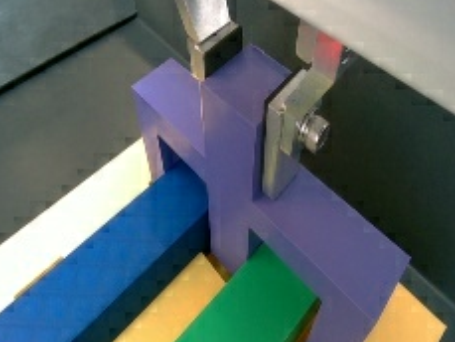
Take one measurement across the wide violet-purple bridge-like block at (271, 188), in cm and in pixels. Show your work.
True size ≈ 15.5 cm
Edges: (171, 61), (375, 320)
Size in the image = √((375 - 171)² + (320 - 61)²) = 330 px
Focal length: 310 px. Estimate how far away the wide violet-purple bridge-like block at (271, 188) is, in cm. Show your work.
Distance from the camera = focal length · true size / size in the image = 310 · 15.5 / 330 = 14.6 cm
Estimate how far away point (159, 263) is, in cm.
17.8
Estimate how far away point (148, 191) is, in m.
0.20
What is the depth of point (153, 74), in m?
0.19
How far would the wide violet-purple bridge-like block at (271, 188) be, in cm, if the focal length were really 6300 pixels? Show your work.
Distance from the camera = focal length · true size / size in the image = 6300 · 15.5 / 330 = 295.9 cm
